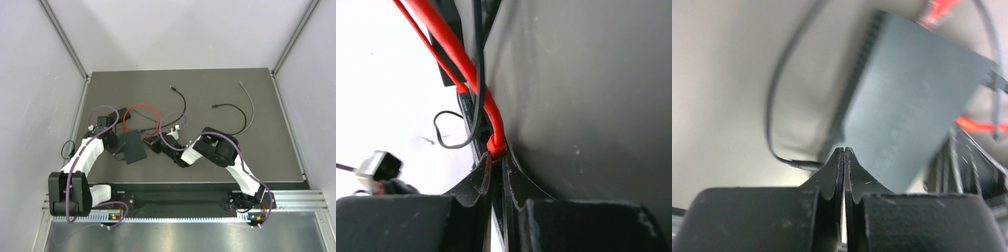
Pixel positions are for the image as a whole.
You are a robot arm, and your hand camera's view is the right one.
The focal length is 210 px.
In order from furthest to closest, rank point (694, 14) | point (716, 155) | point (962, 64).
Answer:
point (716, 155) > point (962, 64) > point (694, 14)

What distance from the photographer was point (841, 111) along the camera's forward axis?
0.505 feet

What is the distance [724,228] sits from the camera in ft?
0.100

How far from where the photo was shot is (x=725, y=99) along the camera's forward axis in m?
0.142

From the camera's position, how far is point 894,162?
0.599 ft

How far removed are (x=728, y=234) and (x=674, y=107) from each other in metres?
0.147

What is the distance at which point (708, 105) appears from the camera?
0.141m

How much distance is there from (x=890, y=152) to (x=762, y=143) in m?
0.107

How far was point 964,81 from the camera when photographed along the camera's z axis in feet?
0.493

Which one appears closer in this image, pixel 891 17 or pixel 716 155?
pixel 891 17

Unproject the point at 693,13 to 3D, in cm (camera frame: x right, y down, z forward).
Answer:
(-8.2, -6.2, 11.2)

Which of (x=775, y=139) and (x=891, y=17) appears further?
(x=775, y=139)

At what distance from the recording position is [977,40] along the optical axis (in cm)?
16.2

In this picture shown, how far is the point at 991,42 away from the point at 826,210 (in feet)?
0.641

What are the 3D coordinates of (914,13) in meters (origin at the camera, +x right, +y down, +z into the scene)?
(0.049, -0.077, 0.139)

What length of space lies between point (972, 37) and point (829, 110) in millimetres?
127

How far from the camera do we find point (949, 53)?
13.5cm
